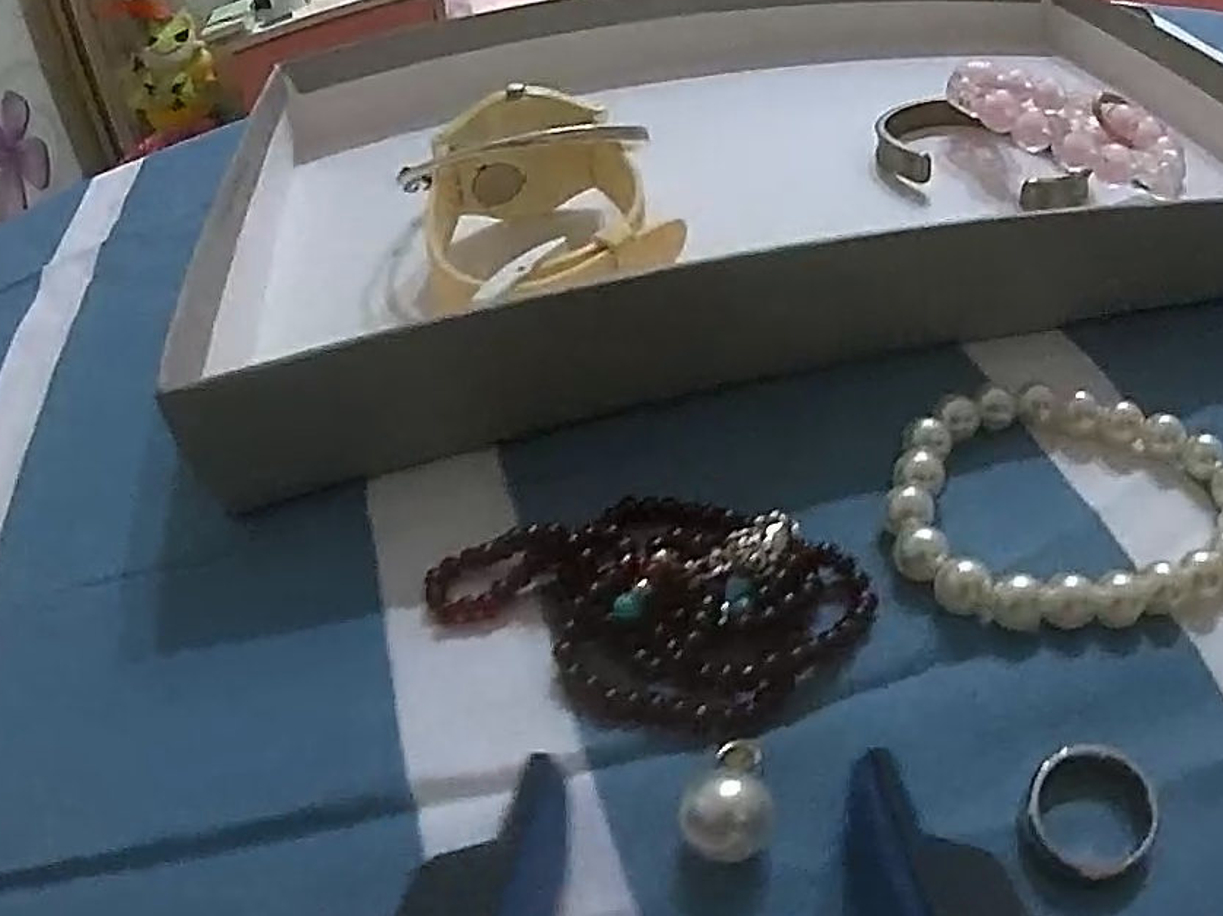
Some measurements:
If this photo were converted to a disparity image with closer points shown lighter, which would be darker, the dark red beads near (672,617) or the cream watch?
1. the dark red beads
2. the cream watch
2. the cream watch
Which direction, right or left, is a sideways-moving arm going if it passes over the cream watch before the pearl pendant?
1. left
2. right
2. right
Is it a mistake to try to cover the pearl pendant with a cloth cut exactly to the outline of the dark red beads near (672,617)?
1. yes
2. no
2. no
If a short strip of tape had to go all the way around its width, which is it more likely to reach around, the pearl pendant or the dark red beads near (672,617)?
1. the dark red beads
2. the pearl pendant
2. the pearl pendant
Were the two exactly the same model, which would appear bigger in this gripper's view, the pearl pendant or the cream watch?
1. the pearl pendant
2. the cream watch
1. the pearl pendant
If someone looked at this image through the back of the sheet, on which side of the pearl pendant would they see the cream watch, right or left?
1. left
2. right
2. right
